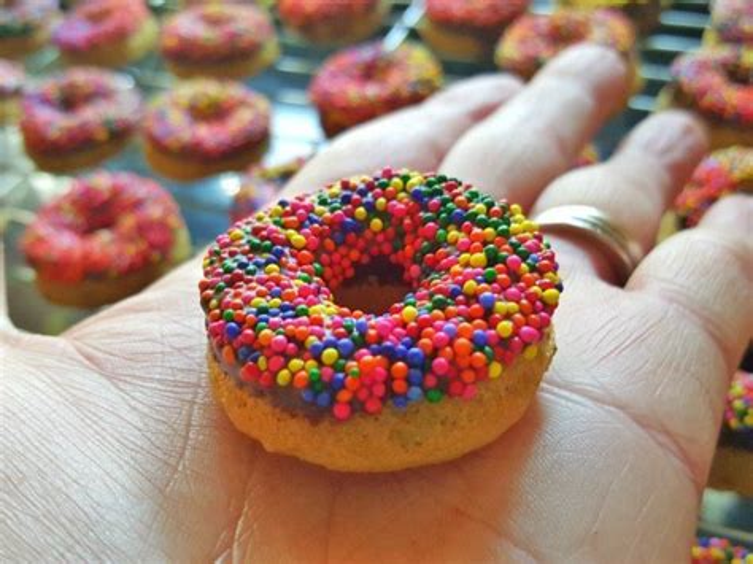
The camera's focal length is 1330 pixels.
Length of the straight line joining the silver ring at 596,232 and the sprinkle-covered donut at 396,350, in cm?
6.2 cm.
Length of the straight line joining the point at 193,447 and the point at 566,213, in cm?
7.8 cm.
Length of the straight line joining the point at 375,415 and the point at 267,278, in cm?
2.6 cm.
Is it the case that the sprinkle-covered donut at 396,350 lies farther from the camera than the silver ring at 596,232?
No.
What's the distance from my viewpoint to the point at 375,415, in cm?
18.0 cm.
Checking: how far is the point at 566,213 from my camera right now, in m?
0.230 m.
